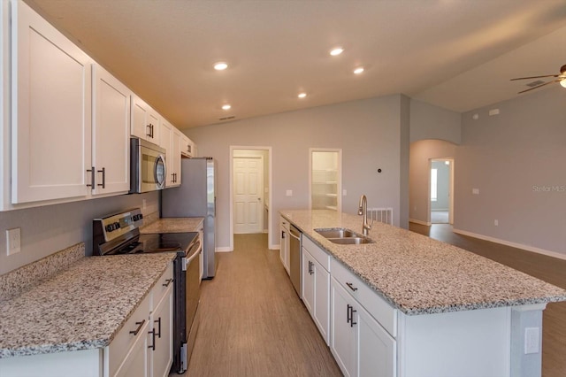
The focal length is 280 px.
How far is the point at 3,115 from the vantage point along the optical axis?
935mm

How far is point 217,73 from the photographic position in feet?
9.61

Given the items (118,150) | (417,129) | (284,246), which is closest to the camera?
(118,150)

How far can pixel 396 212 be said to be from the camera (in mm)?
6289

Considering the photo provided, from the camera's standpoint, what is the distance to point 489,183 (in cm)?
654

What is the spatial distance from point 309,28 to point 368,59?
1.47 m

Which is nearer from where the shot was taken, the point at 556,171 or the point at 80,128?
the point at 80,128

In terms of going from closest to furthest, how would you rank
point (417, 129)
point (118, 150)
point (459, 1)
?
point (118, 150) < point (459, 1) < point (417, 129)

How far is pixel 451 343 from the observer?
1.30 meters

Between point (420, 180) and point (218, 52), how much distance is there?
8215 mm

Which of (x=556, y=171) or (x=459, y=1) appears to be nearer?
(x=459, y=1)

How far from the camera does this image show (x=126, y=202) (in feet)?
9.12

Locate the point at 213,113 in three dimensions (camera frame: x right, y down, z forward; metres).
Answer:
(-1.15, -1.24, 4.69)

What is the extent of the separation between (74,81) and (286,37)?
1743mm

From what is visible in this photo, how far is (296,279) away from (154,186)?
193 centimetres

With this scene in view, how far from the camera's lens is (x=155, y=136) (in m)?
2.60

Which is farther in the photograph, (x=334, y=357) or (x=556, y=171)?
(x=556, y=171)

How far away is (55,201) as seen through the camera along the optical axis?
1201 millimetres

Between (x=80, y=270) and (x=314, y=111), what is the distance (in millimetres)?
5158

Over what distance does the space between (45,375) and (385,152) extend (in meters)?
6.31

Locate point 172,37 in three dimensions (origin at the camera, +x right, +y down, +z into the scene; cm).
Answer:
(-81, -110, 207)

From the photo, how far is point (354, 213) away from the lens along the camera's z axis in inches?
241

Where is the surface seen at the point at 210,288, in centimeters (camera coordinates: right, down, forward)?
(-95, 131, 369)
